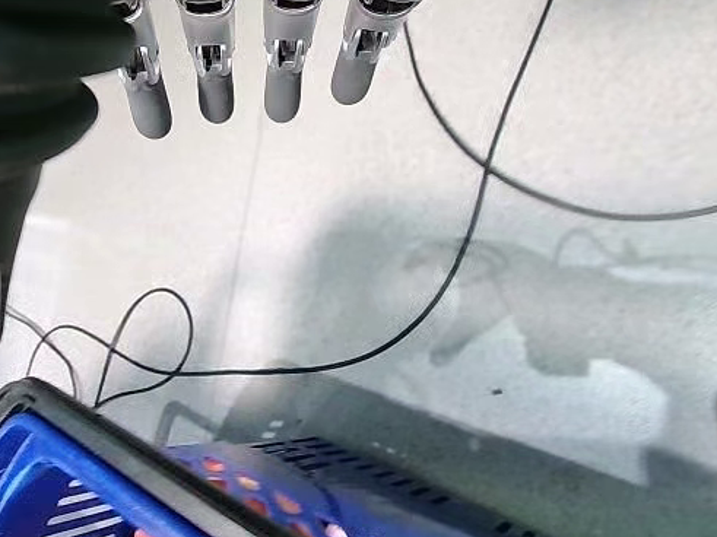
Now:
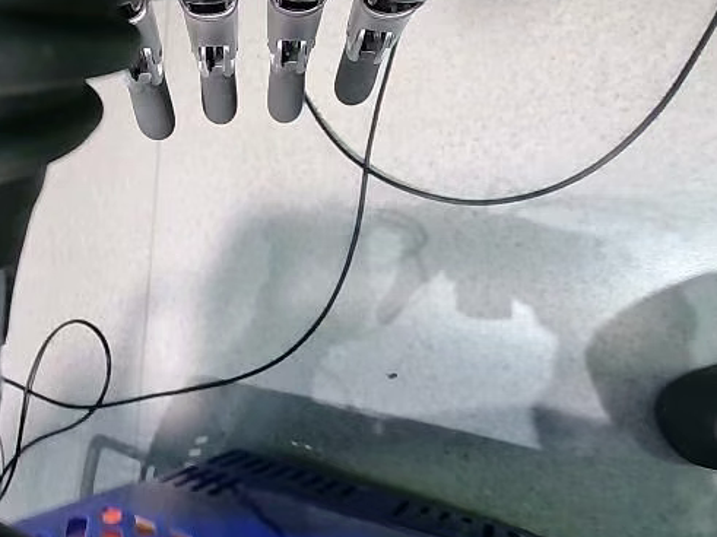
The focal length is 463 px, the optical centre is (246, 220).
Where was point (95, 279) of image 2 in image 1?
[185, 254]
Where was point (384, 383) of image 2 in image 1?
[487, 398]
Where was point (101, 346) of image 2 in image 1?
[185, 317]
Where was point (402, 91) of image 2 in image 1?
[539, 89]
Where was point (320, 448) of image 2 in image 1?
[404, 454]
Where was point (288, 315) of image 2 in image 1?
[382, 313]
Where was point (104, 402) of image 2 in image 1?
[182, 370]
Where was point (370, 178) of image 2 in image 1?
[491, 180]
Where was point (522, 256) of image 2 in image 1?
[666, 280]
